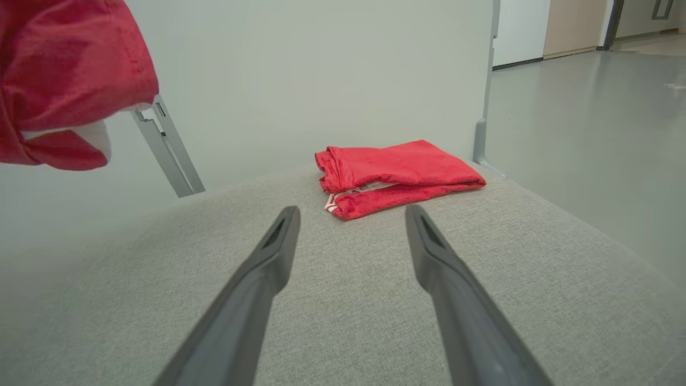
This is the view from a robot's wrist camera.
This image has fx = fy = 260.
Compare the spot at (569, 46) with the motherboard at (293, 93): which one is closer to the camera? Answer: Not in view
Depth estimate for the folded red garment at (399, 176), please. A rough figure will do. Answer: Approximately 13 inches
